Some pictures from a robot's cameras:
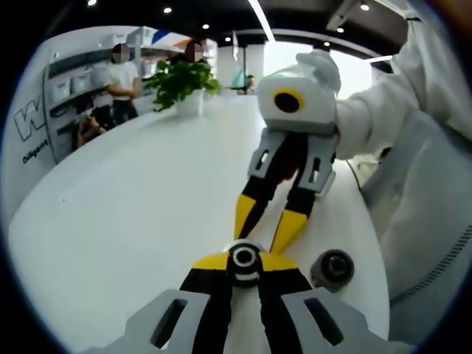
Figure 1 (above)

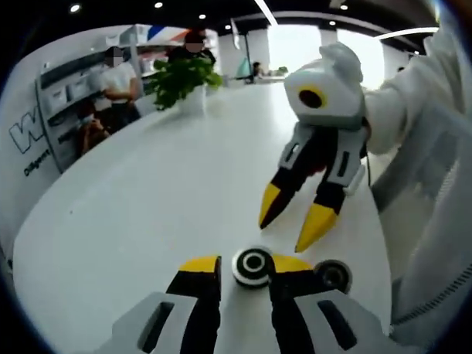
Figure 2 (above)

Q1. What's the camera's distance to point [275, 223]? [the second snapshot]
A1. ~7.2in

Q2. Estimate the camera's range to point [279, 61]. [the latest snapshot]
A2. ~147.6in

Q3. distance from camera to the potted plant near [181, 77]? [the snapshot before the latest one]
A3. ~20.4in

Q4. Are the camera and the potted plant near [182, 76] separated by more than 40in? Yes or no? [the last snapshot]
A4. No

